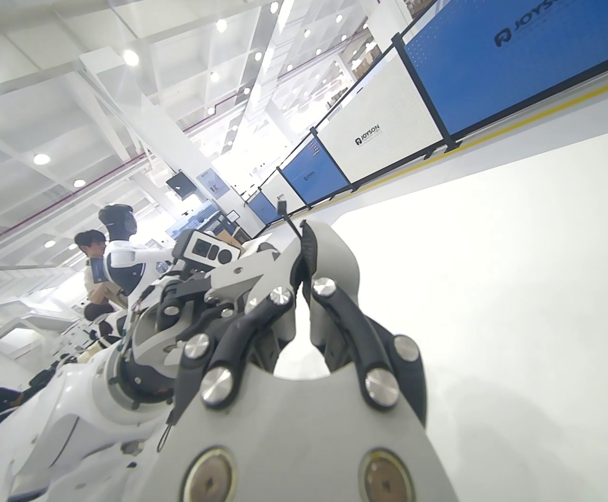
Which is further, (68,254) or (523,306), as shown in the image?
(68,254)

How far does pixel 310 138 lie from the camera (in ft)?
10.417

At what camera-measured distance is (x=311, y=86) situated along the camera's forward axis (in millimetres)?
7089

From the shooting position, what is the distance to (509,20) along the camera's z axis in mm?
1412

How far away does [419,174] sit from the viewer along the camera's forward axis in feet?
7.191

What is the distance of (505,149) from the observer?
1.558 meters

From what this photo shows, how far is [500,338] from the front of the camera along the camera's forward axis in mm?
181

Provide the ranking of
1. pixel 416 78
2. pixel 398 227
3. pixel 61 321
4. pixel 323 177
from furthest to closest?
pixel 61 321, pixel 323 177, pixel 416 78, pixel 398 227

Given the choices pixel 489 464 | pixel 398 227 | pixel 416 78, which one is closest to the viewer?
pixel 489 464

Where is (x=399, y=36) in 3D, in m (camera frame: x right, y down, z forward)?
(0.777, -1.734, 1.826)

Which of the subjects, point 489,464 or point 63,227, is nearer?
point 489,464

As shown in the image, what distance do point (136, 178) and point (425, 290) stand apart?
8.881 meters

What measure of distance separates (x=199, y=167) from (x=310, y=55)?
5.440 metres

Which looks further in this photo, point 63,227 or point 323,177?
point 63,227

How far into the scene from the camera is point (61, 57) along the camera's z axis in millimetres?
3943

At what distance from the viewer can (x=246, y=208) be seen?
551.1 cm

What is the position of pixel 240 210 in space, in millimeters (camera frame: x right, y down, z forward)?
(-1711, -737, 5432)

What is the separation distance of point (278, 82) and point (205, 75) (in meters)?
2.206

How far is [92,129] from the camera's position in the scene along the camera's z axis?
17.963 feet

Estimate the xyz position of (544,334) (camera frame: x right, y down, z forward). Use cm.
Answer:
(18.2, 7.3, 16.5)

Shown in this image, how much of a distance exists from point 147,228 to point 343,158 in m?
6.332

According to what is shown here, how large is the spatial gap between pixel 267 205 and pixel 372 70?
11.344 feet

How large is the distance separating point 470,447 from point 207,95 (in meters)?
8.389
